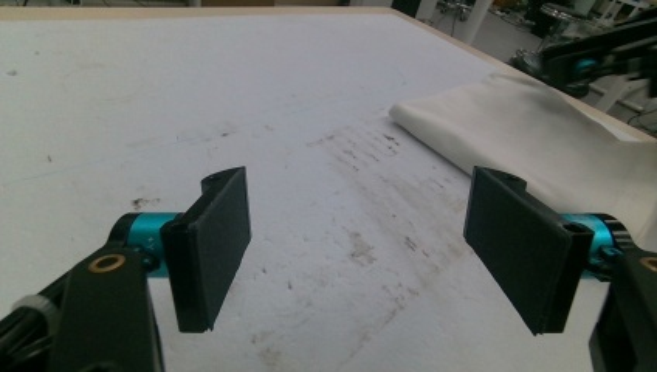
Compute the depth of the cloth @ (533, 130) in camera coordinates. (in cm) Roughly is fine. 29 cm
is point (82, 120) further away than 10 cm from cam yes
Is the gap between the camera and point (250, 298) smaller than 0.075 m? no
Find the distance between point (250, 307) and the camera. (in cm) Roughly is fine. 14 cm
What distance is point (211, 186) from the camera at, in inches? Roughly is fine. 4 in
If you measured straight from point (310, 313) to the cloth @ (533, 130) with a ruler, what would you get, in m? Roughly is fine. 0.26 m
